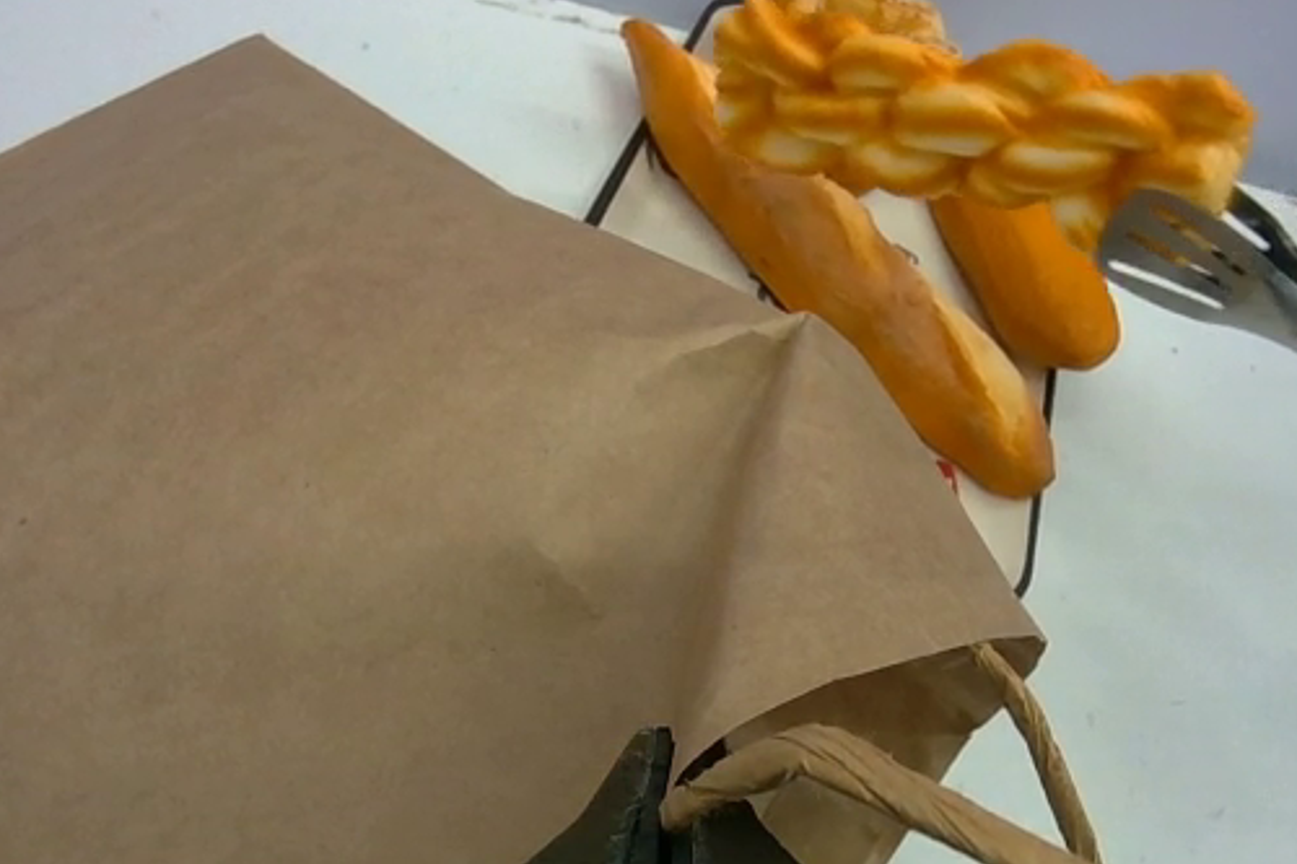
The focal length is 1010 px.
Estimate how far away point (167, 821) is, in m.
0.215
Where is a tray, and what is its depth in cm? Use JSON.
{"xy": [644, 206], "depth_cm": 51.0}
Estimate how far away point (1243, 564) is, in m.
0.600
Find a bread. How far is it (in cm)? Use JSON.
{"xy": [800, 232], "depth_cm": 49.5}
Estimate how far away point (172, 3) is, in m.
0.449
